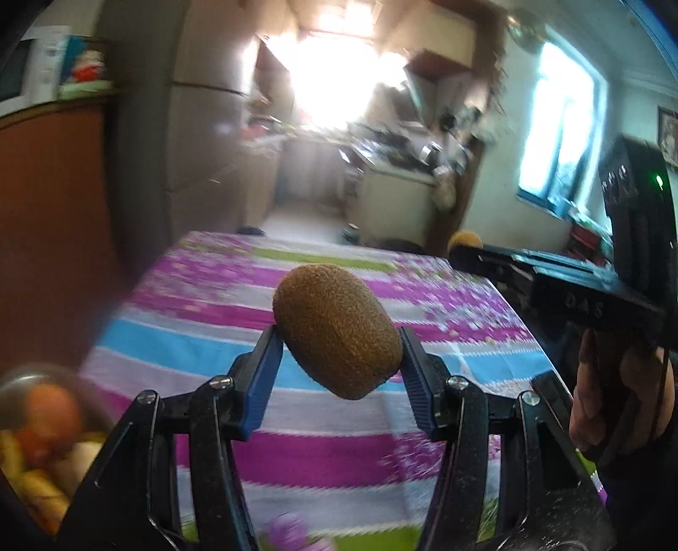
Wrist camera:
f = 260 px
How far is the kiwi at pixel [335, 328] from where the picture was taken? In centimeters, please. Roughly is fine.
approximately 10 centimeters
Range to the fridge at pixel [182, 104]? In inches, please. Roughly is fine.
approximately 24 inches
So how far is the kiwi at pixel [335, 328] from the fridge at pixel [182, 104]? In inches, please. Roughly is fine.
approximately 36 inches
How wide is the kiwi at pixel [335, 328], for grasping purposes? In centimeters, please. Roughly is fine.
approximately 4 centimeters
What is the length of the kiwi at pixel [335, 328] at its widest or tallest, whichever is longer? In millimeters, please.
approximately 62 millimeters
